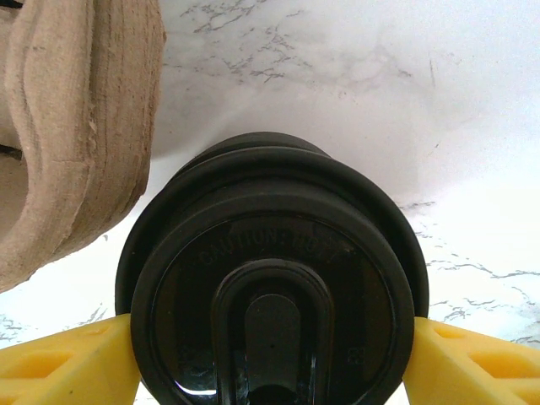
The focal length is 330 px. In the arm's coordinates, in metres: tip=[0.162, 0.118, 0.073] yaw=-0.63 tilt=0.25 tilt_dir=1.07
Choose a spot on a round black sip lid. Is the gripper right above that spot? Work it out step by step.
Round black sip lid: pixel (272, 276)
Going straight down, the gripper lands at: (271, 331)
Gap right in the picture ~ 0.000 m
Gap up in the picture ~ 0.021 m
Picture right, in the arm's axes = (cos(yaw), sin(yaw)) = (cos(-0.63), sin(-0.63)) = (0.808, -0.589)
Picture up, in the arm's axes = (-sin(yaw), cos(yaw)) = (0.589, 0.808)
Move = gap right * picture right + gap up * picture up = 0.000 * (0.808, -0.589) + 0.021 * (0.589, 0.808) = (0.012, 0.017) m
New position = tip + move = (0.162, 0.118) + (0.012, 0.017) = (0.174, 0.135) m
Distance to move = sqrt(0.012**2 + 0.017**2) = 0.021 m
Lined up (within 0.02 m)? 0.021 >= 0.02, so no
